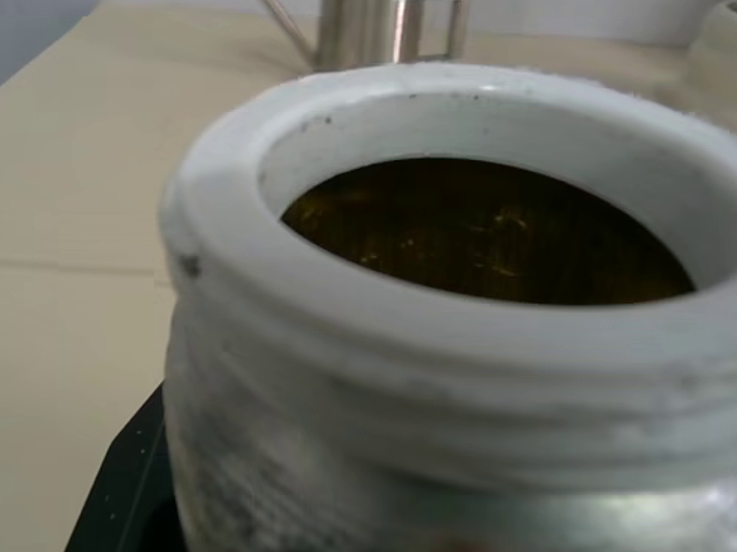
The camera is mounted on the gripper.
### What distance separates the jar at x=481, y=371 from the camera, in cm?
5.4 centimetres

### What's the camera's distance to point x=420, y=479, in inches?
2.1 inches

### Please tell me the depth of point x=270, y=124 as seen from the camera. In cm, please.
6.5 centimetres

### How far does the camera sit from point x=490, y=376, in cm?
5.4 centimetres

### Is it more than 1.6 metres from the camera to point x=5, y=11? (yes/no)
no

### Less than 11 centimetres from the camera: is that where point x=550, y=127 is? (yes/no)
yes

